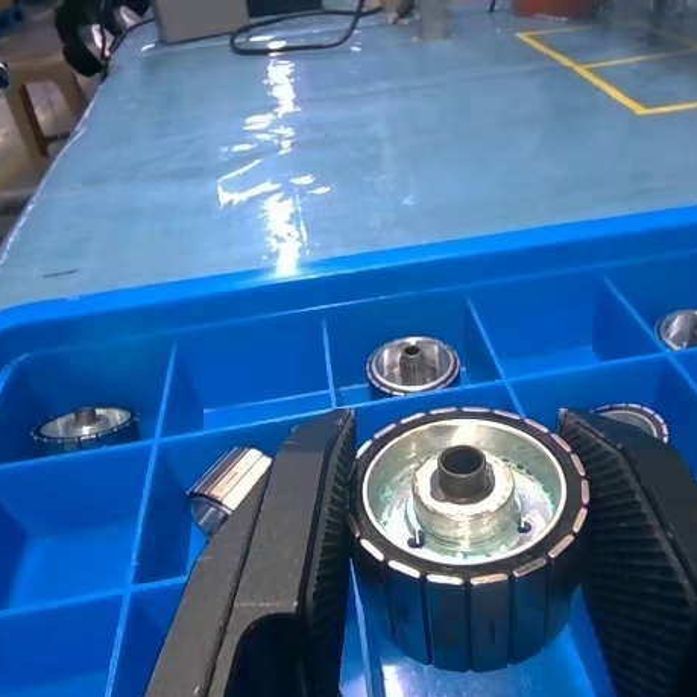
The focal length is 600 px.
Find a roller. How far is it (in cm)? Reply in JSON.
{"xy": [466, 503], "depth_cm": 7.7}
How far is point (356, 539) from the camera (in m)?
0.079
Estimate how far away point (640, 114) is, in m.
0.511
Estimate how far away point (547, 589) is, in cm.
7.4
